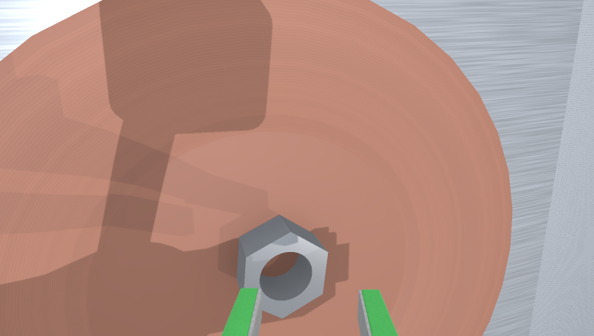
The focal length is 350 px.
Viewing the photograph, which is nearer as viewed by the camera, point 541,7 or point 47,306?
point 47,306

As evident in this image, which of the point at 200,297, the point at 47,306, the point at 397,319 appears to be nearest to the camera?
the point at 47,306

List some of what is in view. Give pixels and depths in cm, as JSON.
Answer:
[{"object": "nut", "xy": [291, 283], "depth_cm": 14.7}, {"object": "plate", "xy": [233, 150], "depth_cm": 13.3}]

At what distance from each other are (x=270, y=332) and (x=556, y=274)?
1.844m

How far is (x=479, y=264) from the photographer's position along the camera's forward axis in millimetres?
175

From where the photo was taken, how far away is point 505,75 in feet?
0.549

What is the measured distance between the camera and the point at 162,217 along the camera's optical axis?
5.20 inches

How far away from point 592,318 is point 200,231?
2285 millimetres

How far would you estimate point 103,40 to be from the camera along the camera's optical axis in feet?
0.335

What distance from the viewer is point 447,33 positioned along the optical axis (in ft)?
0.500

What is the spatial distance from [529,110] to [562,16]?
1.77 inches

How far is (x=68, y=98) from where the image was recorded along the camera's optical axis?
0.344ft

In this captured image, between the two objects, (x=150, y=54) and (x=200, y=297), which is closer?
(x=150, y=54)

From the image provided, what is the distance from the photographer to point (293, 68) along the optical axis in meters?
0.125

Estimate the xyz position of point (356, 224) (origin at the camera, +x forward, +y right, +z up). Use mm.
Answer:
(159, 27, -25)

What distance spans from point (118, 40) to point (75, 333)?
10.7cm

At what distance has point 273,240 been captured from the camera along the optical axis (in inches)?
5.13

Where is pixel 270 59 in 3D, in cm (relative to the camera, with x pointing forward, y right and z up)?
(12.1, -0.9, 3.7)
